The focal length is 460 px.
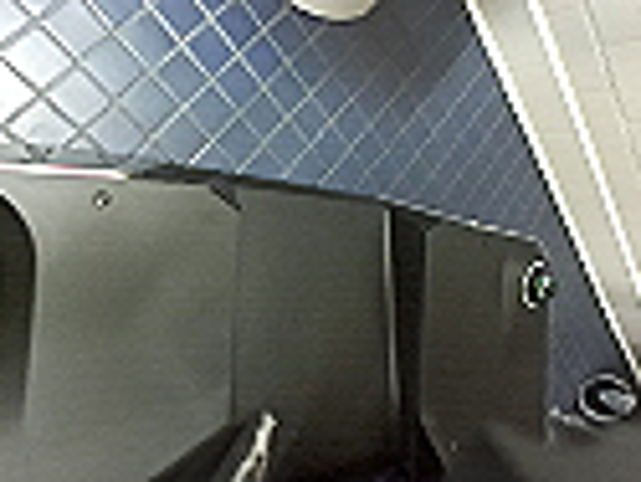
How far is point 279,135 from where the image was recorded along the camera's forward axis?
64.5cm

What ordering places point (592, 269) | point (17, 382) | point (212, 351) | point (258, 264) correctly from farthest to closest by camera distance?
point (592, 269)
point (258, 264)
point (212, 351)
point (17, 382)

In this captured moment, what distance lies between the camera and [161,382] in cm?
30.5

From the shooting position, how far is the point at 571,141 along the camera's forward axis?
3.049 feet

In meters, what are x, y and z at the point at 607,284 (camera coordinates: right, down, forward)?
(0.768, 0.117, 1.202)

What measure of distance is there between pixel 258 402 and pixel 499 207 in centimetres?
73.4

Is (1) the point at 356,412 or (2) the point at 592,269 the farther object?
(2) the point at 592,269

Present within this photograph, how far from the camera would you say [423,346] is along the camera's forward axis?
0.446m

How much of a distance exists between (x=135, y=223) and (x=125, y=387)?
10.4 centimetres

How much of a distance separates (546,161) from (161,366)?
0.969m

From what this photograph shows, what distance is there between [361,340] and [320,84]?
39.6cm

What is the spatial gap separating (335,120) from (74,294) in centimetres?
50.1

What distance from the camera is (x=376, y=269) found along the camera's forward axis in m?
0.475

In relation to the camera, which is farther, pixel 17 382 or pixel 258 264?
pixel 258 264

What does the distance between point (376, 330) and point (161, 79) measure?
38.5 cm

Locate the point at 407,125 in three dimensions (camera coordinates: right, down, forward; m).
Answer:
(0.147, -0.195, 0.778)

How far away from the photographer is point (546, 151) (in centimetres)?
99.4

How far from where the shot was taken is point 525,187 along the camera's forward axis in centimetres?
99.8

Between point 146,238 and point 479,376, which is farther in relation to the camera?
point 479,376

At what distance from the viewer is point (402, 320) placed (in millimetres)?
464

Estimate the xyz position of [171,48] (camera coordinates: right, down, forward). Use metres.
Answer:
(-0.177, -0.229, 0.557)

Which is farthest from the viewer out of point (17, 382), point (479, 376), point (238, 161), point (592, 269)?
point (592, 269)

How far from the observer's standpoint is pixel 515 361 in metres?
0.531
